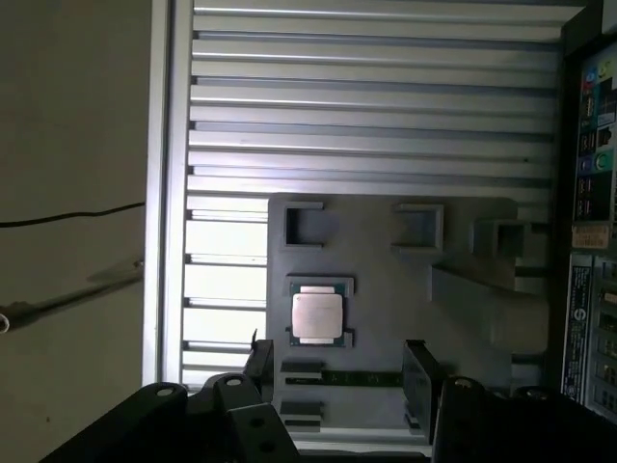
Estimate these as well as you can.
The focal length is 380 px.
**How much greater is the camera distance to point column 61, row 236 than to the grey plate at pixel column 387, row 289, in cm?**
Approximately 84.7 centimetres

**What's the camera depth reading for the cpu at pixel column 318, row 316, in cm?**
Approximately 32.0 centimetres

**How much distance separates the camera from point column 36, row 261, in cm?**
Approximately 118.3 centimetres

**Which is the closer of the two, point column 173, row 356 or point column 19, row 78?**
Point column 173, row 356

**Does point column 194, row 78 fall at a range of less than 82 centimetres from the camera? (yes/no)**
Yes

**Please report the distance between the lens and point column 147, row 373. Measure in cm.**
Approximately 34.3 centimetres

